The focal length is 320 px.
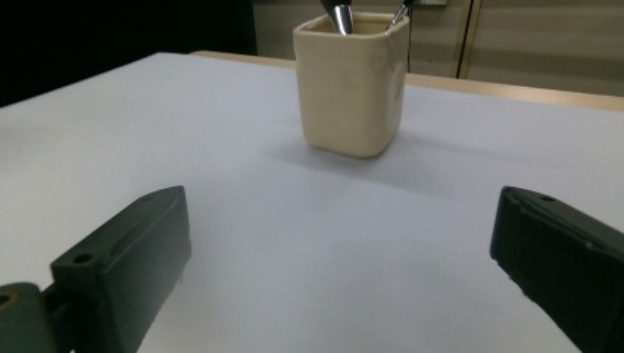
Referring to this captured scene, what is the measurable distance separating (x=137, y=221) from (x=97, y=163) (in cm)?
31.0

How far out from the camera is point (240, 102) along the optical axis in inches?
16.51

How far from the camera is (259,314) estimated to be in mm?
179

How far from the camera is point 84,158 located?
0.33 meters

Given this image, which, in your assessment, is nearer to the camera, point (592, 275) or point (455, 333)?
point (592, 275)

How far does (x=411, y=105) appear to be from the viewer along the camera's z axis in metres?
0.38

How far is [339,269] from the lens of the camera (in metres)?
0.20

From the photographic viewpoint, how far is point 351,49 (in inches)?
9.18

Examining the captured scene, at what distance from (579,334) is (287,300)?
0.14 metres

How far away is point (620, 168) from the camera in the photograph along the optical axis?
254 mm

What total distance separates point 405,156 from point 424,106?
0.11 meters

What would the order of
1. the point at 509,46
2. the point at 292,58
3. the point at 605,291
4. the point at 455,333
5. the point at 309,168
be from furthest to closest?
the point at 292,58
the point at 509,46
the point at 309,168
the point at 455,333
the point at 605,291

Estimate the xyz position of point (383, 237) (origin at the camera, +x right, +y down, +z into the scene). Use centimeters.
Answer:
(4.9, 4.2, 21.7)

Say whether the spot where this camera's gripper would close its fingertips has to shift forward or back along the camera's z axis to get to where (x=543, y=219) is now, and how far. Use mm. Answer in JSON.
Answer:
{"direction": "back", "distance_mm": 39}

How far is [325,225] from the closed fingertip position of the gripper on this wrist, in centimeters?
12.1

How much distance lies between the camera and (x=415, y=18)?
4.454ft

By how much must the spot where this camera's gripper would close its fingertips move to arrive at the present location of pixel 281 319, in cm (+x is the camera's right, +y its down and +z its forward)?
(-2.5, 7.3, 6.3)

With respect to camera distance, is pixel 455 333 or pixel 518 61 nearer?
pixel 455 333

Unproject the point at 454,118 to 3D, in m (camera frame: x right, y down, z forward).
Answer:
(0.154, -0.062, 0.343)

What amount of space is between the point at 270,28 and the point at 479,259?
1.77 meters

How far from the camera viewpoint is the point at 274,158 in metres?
0.31

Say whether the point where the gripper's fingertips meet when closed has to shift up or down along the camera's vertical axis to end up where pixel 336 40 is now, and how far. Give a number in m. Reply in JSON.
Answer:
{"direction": "up", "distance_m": 0.106}

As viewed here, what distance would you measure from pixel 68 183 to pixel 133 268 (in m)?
0.30

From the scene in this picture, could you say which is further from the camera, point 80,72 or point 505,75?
point 505,75

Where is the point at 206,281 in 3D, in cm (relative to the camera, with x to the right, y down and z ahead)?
(-6.5, 6.6, 19.9)

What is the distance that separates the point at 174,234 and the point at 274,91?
1.247 feet

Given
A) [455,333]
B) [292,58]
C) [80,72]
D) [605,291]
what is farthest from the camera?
[292,58]
